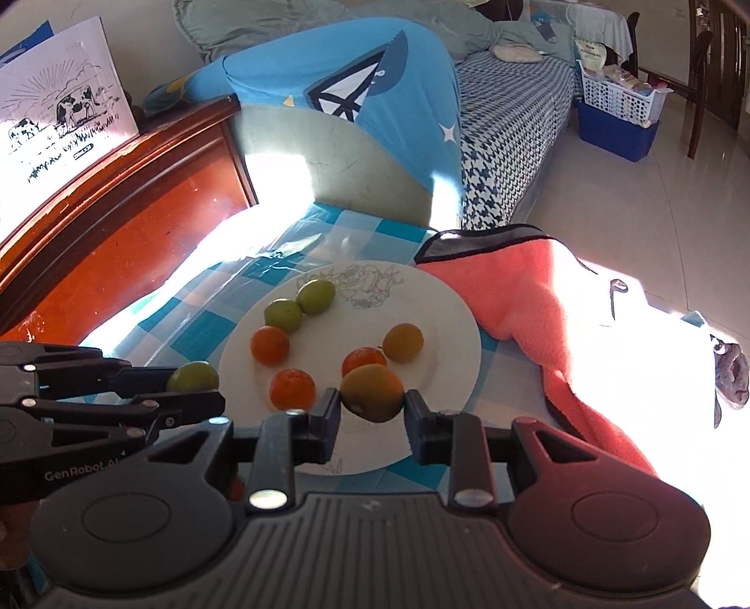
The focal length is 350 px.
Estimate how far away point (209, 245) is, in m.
0.443
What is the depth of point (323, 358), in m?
0.273
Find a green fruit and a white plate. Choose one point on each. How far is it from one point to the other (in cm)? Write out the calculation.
Green fruit: at (316, 294), depth ≈ 29.7 cm
White plate: at (378, 297), depth ≈ 30.9 cm
Gap across the image ≈ 5.4 cm
Depth gap = 30.9 - 29.7 = 1.2 cm
Distance = √(gap across the image² + depth gap²) = √(5.4² + 1.2²) = 5.5 cm
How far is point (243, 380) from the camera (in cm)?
25.8
